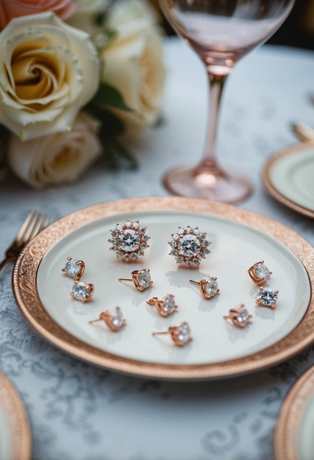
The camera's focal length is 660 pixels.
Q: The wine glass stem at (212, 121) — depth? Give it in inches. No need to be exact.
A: About 19in.
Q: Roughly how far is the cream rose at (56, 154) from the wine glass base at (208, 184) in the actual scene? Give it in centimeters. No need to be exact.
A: Around 12cm.
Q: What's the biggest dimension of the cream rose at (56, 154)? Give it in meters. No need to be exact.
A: About 0.07m.
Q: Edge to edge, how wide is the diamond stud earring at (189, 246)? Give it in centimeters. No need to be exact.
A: Around 2cm across.
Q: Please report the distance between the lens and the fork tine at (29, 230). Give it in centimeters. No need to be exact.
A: Its depth is about 43cm.
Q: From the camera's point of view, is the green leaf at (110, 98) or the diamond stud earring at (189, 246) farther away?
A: The more distant is the green leaf.
